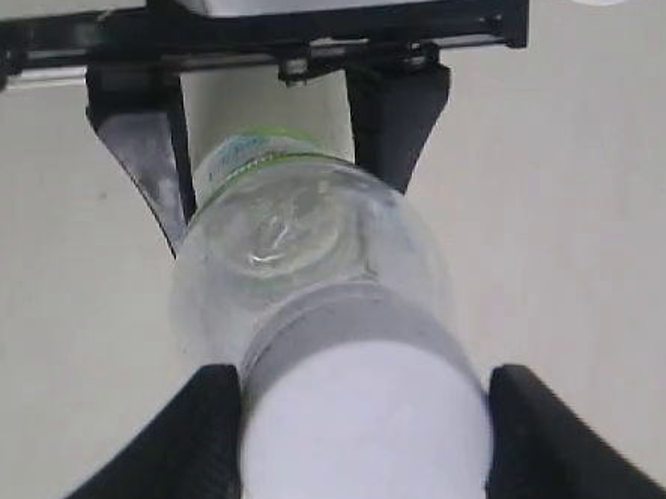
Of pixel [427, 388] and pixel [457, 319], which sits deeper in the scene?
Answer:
Pixel [457, 319]
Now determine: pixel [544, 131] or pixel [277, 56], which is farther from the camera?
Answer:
Pixel [544, 131]
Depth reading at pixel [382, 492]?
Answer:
0.090m
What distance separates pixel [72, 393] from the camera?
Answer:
0.337m
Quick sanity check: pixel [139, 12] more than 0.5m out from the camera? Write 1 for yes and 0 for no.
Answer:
0
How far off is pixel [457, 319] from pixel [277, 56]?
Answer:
0.206m
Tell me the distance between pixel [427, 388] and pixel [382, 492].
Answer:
0.019m
